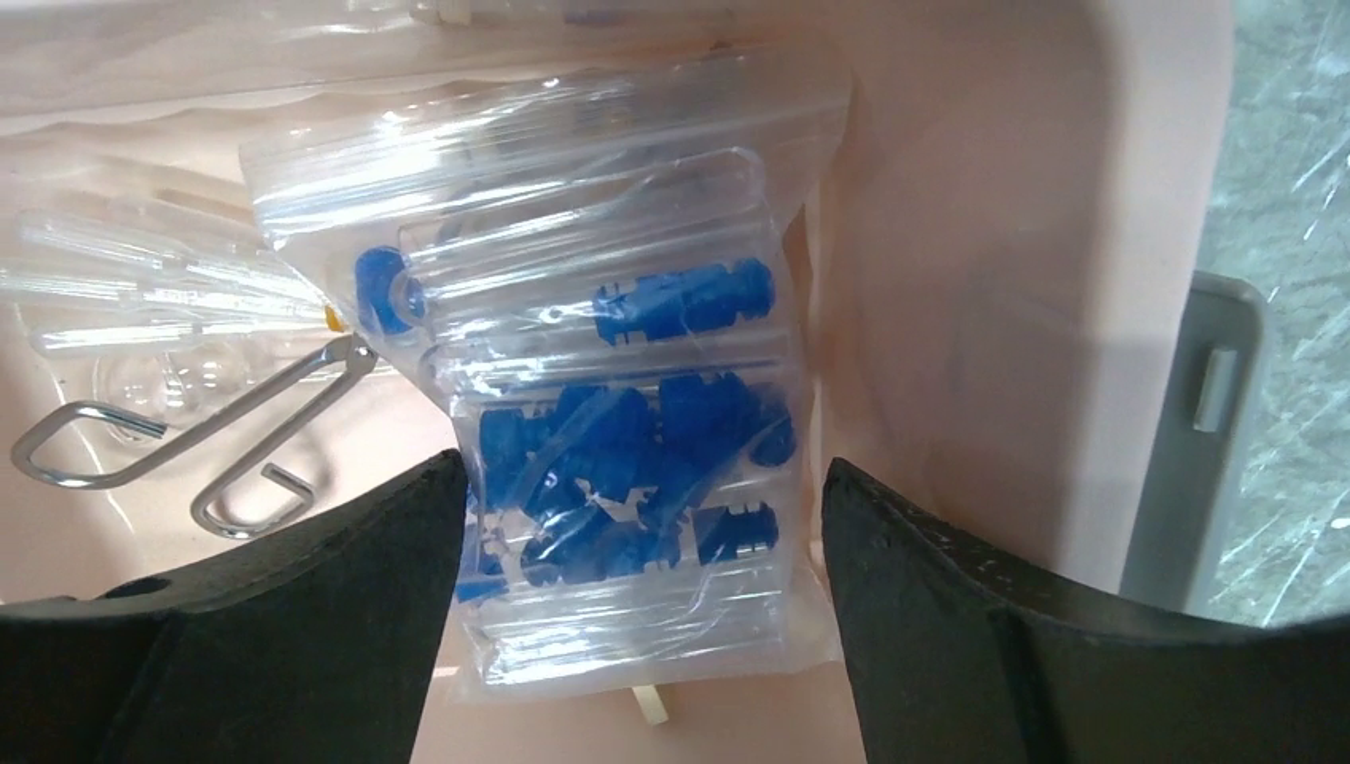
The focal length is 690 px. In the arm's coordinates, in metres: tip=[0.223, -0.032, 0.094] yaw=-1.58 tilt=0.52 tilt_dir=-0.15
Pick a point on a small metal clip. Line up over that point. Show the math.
Small metal clip: at (128, 420)
Where the gripper would land: (645, 466)
Offset right in the picture ~ -0.155 m
Offset up in the picture ~ -0.016 m, after correcting for the viewing angle (in raw pixels, the point is above the landing spot)
Picture right, in the arm's axes = (cos(yaw), sin(yaw)) = (cos(-1.58), sin(-1.58)) = (-0.009, -1.000)
Picture up, in the arm's axes = (-sin(yaw), cos(yaw)) = (1.000, -0.009)
Move = offset right * picture right + offset up * picture up = -0.155 * (-0.009, -1.000) + (-0.016) * (1.000, -0.009) = (-0.015, 0.155) m
New position = tip + move = (0.223, -0.032) + (-0.015, 0.155) = (0.208, 0.123) m
Distance to move = sqrt((-0.015)**2 + 0.155**2) = 0.156 m
Already lined up (within 0.02 m)? 0.156 >= 0.02, so no
